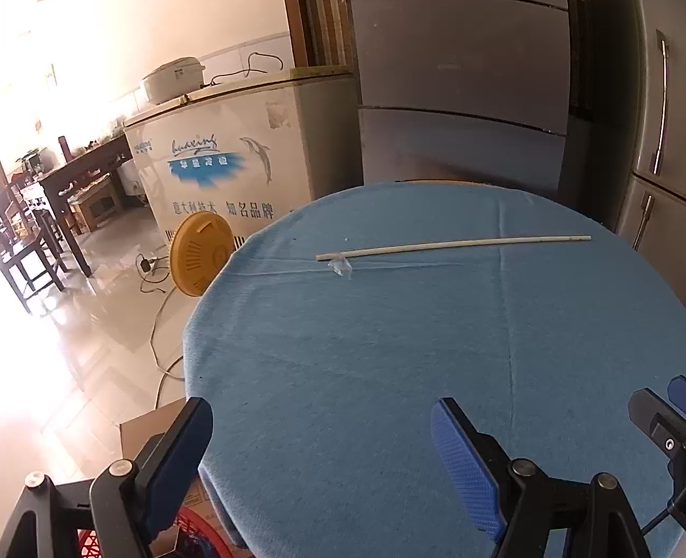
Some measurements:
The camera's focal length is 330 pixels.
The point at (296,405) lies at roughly 0.307 metres from the camera.
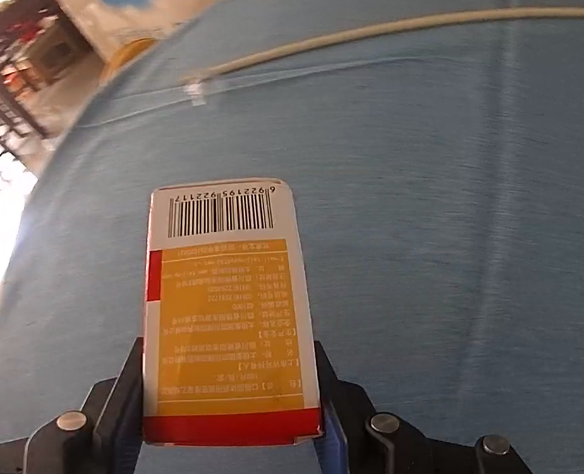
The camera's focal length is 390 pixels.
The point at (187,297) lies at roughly 0.099 metres from the camera.
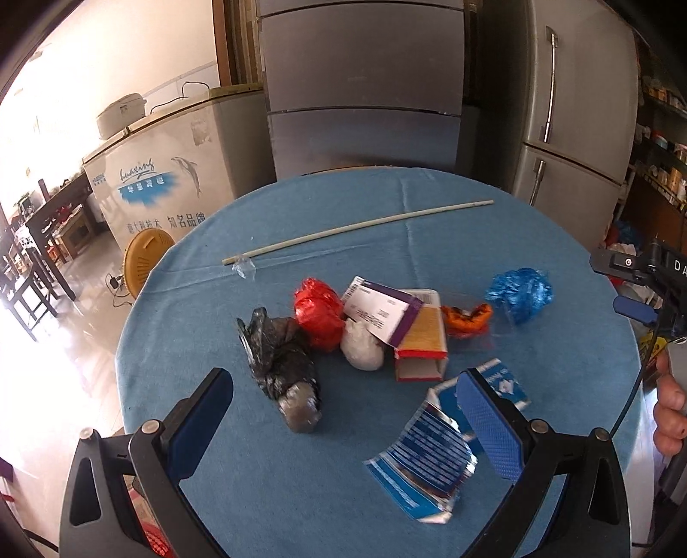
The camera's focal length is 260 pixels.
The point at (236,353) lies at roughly 0.280 metres from the camera.
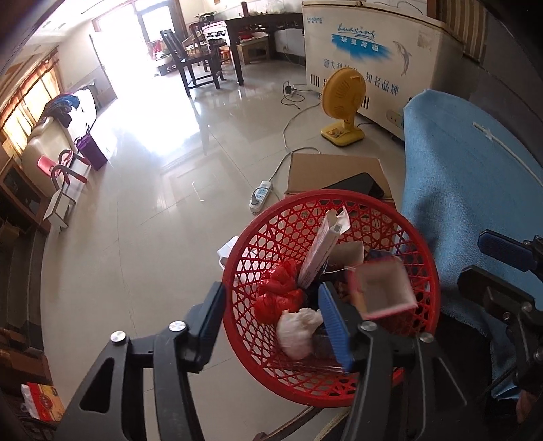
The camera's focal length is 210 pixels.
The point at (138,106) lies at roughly 2.081 metres from the camera.
